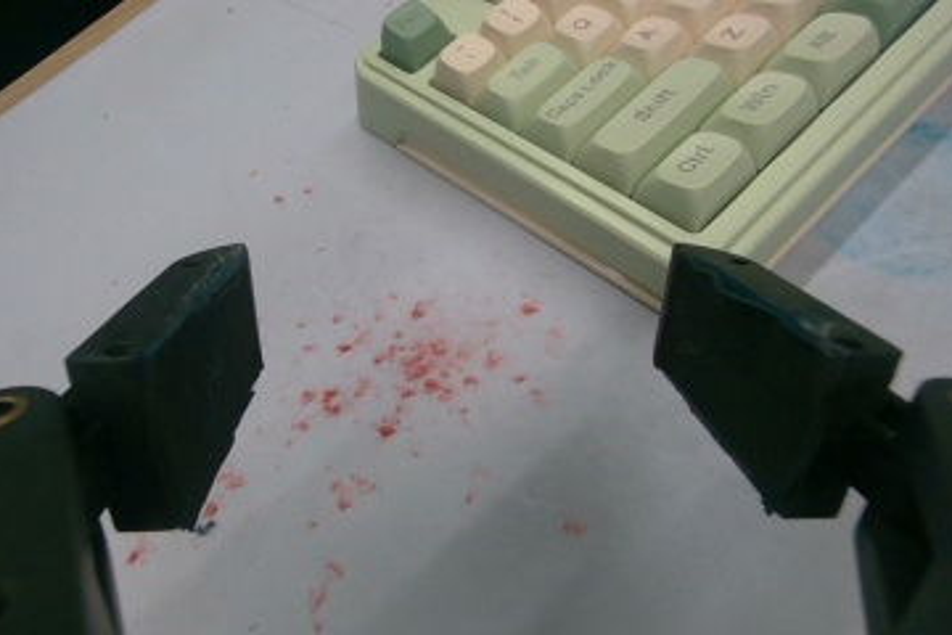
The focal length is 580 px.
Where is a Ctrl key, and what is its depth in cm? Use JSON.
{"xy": [707, 170], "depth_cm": 12.8}
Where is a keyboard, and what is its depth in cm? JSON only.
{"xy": [651, 125], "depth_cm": 13.9}
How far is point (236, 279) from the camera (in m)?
0.10
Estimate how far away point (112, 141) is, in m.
0.28
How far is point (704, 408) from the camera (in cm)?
9.2
